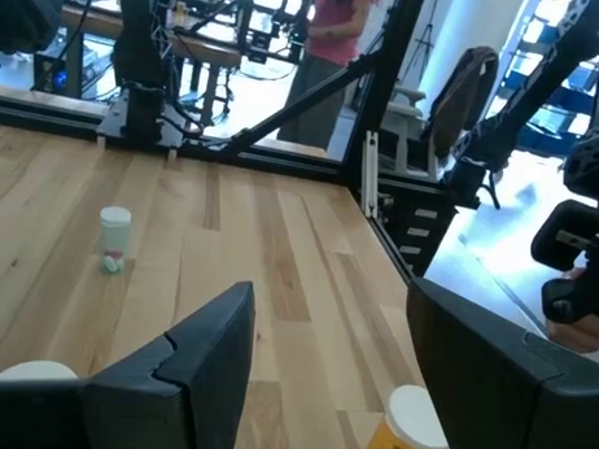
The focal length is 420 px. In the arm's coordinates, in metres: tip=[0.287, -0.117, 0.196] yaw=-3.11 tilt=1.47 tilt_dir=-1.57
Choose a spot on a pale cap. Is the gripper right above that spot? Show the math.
Pale cap: at (116, 216)
Spot straight below the gripper: below the image
Offset right in the image ≈ -0.139 m
Offset up in the image ≈ 0.255 m
Image right, in the arm's axes = (cos(yaw), sin(yaw)) = (cos(-3.11), sin(-3.11)) = (-1.000, -0.032)
Image up, in the arm's axes = (-sin(yaw), cos(yaw)) = (0.032, -1.000)
Move = offset right * image right + offset up * image up = -0.139 * (-1.000, -0.032) + 0.255 * (0.032, -1.000) = (0.147, -0.251) m
Goal = tip + move = (0.287, -0.117) + (0.147, -0.251) = (0.434, -0.368) m
Distance to move = sqrt(0.147^2 + (-0.251)^2) = 0.291 m
Lined up (within 0.02 m)? 0.291 >= 0.02, so no
